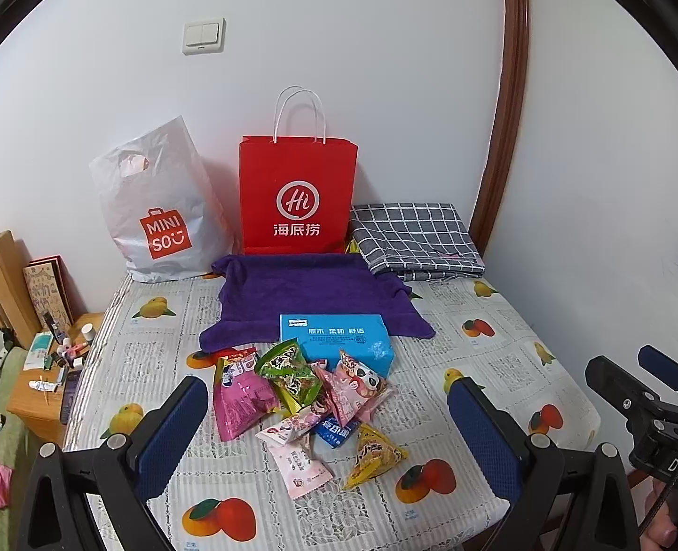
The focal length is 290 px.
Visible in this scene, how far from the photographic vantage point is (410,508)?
9.56 inches

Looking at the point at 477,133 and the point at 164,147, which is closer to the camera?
the point at 164,147

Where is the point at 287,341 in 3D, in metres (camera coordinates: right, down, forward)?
(-0.063, 0.079, 0.341)

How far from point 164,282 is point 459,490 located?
63.6 cm

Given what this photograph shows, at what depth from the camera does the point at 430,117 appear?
0.645m

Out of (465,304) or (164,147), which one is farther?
(465,304)

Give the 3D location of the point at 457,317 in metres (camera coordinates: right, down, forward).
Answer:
(0.244, 0.083, 0.553)

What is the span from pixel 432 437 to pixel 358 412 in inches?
4.34

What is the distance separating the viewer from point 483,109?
2.147 feet

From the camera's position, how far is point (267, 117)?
55.6cm

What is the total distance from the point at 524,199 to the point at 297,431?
2.628 feet

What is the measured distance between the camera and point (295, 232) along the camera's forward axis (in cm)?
59.4

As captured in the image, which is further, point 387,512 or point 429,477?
point 429,477

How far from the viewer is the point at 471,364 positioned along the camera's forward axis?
45.0 centimetres

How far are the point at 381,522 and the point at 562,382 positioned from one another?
1.446 ft

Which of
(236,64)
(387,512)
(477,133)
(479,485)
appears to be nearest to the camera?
(387,512)

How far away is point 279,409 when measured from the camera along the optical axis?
0.321 m

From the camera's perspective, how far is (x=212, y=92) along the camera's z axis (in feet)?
1.595

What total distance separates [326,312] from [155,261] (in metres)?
0.355

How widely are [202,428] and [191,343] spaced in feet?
0.506

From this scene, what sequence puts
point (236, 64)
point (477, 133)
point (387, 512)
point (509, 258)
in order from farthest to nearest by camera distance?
point (509, 258) > point (477, 133) > point (236, 64) > point (387, 512)

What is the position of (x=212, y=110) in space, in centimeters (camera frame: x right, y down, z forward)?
(-26.7, -36.2, 50.8)

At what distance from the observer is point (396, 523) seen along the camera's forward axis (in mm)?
227
